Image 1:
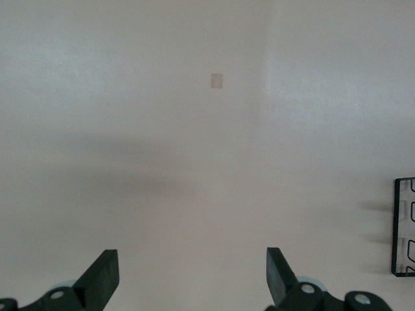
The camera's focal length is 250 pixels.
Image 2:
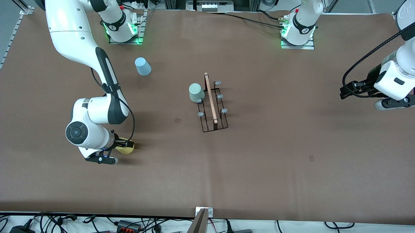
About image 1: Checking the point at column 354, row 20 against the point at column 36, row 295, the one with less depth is the point at column 354, row 20.
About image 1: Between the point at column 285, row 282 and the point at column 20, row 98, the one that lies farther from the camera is the point at column 20, row 98.
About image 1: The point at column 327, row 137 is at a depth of 527 millimeters.
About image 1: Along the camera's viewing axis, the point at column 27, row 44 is 521 millimeters out.
